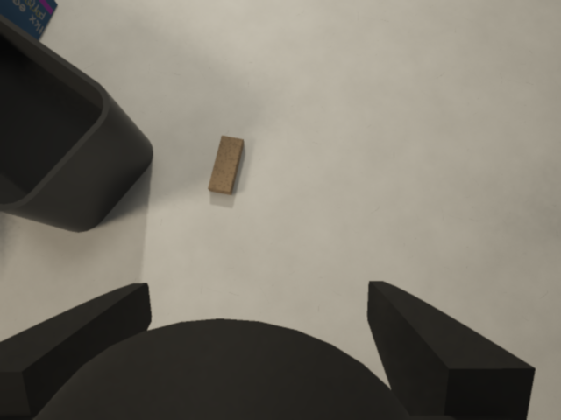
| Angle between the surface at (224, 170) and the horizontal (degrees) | 0 |
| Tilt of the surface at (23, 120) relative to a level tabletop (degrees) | 0 |
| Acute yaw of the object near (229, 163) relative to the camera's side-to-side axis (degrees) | 79 |
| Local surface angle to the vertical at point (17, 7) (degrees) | 0 |
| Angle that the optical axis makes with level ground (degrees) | 76 |
